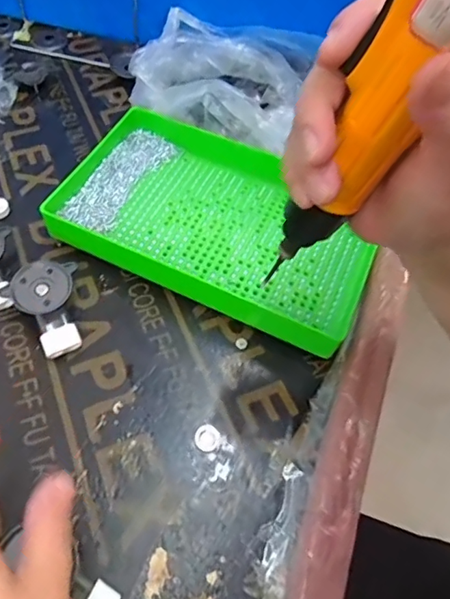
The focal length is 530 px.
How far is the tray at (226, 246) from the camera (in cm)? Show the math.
Opposite edges: (81, 161), (364, 287)
Real span ~ 25.3 cm
Span in pixels = sqrt((364 - 81)**2 + (287 - 161)**2) = 310 px
Distance from the camera = focal length * real span / span in pixels = 530 * 25.3 / 310 = 43.3 cm
